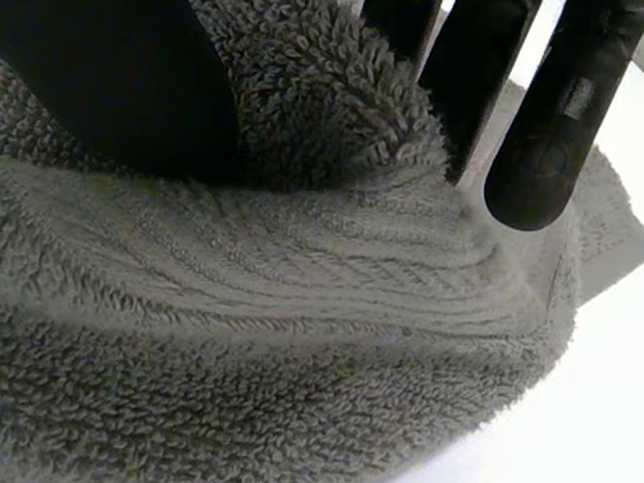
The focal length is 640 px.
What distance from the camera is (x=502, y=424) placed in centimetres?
20.0

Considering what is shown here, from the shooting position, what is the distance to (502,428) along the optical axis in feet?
0.652

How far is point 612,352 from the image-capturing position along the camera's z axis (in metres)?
0.255

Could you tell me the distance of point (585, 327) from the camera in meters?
0.255
